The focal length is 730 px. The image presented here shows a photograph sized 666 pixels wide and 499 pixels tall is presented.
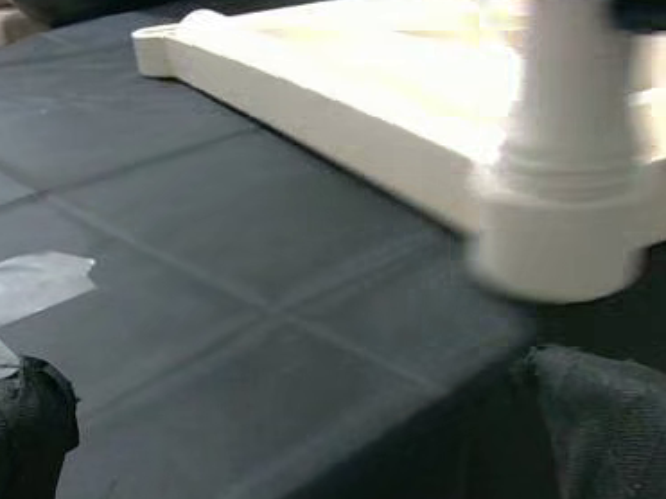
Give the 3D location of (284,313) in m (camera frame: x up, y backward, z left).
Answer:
(-0.024, -0.273, 0.018)

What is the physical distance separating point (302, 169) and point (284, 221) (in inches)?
2.83

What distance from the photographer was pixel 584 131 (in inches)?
9.67

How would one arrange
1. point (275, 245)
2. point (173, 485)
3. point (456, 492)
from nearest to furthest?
point (173, 485), point (456, 492), point (275, 245)

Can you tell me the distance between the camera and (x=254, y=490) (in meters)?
0.19

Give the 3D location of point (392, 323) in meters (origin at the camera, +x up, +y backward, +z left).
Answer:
(-0.027, -0.264, -0.021)

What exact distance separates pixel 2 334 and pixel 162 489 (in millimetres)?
114

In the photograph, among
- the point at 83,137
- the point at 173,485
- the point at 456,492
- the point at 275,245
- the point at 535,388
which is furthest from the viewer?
the point at 83,137

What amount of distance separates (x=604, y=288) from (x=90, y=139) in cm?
35.4

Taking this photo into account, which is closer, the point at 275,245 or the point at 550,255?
the point at 550,255

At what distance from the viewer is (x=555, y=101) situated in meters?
0.24

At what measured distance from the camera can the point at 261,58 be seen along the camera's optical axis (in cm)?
49.5

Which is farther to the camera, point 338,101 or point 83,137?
point 83,137

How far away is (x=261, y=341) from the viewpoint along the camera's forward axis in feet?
0.84

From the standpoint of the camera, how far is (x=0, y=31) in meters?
1.24

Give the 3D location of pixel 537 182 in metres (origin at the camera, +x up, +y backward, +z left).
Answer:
(0.022, -0.255, -0.068)

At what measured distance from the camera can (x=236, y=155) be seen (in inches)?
17.55

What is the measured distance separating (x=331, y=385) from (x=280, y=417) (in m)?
0.02

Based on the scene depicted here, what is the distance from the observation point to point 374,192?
1.244 ft

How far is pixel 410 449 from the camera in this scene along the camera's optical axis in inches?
8.41

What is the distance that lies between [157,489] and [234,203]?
206 mm

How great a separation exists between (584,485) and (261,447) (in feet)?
0.42

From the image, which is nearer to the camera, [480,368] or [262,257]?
[480,368]
